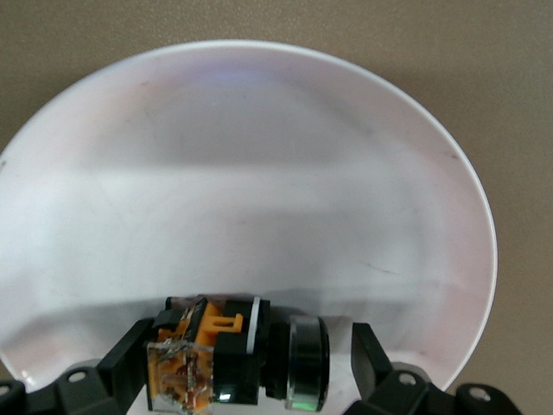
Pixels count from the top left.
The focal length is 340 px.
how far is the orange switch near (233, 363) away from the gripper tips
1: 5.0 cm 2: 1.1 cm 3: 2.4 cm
1
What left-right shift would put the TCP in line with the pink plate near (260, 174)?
right 0.4 cm
